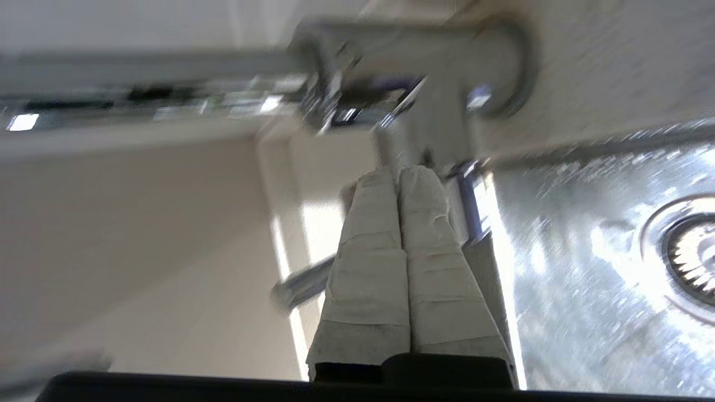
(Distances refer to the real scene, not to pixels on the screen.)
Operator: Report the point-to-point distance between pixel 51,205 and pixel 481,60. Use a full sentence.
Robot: A straight line from pixel 51,205 to pixel 481,60 would be 0.525 metres long.
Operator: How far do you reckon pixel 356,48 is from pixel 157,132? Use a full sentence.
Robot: A straight line from pixel 356,48 to pixel 157,132 would be 0.435 metres long.
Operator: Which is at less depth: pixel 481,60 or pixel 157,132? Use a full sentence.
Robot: In this photo, of pixel 481,60 and pixel 157,132, the one closer to the camera is pixel 481,60.
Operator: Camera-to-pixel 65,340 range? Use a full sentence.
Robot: Looking through the camera, pixel 65,340 is about 0.440 metres away.
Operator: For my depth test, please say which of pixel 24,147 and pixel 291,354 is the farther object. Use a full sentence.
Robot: Comparing pixel 24,147 with pixel 291,354, the object at greater depth is pixel 291,354.
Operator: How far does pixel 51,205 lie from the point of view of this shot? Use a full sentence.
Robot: Relative to the camera, pixel 51,205 sits at a depth of 0.444 metres.
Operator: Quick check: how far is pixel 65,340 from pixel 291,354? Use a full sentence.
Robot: From pixel 65,340 to pixel 291,354 it is 0.291 metres.
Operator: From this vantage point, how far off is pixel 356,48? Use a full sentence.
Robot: The depth at pixel 356,48 is 0.132 metres.
